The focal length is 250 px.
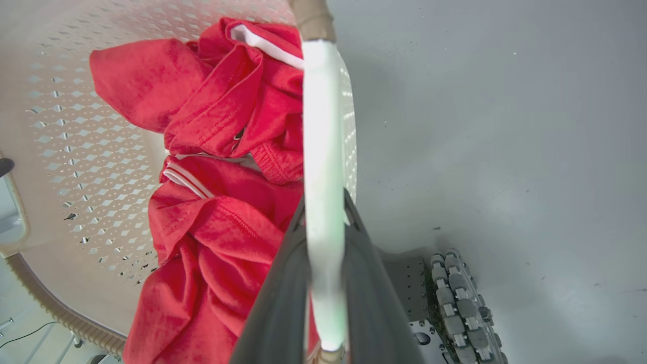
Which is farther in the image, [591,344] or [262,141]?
[591,344]

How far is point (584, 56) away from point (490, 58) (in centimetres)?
11.5

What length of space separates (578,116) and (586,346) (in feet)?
1.409

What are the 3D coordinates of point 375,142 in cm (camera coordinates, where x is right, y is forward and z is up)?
(9.2, 42.4, 6.2)

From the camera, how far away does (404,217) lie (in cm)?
45.1

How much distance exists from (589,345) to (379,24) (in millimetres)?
678

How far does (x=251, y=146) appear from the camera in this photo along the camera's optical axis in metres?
0.200

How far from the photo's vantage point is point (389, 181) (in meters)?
0.438

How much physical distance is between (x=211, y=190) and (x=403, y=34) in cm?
34.5

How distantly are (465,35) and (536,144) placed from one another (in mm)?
188

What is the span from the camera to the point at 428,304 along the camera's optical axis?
0.392 metres

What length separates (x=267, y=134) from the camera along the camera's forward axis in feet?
0.653

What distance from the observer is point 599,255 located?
37.5 centimetres

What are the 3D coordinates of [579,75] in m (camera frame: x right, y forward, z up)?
(0.346, 0.316, 0.139)

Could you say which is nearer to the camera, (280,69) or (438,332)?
(280,69)

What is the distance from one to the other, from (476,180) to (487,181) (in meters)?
0.015

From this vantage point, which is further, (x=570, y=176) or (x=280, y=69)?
(x=570, y=176)

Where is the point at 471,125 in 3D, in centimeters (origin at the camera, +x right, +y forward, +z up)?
(22.6, 37.3, 8.1)

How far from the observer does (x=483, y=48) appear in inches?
13.35

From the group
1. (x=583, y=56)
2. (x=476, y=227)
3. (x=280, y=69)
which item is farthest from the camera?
(x=476, y=227)

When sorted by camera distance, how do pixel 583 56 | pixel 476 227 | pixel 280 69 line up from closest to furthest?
pixel 280 69 → pixel 583 56 → pixel 476 227

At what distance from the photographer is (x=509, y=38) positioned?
327 millimetres

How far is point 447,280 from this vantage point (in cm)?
40.3
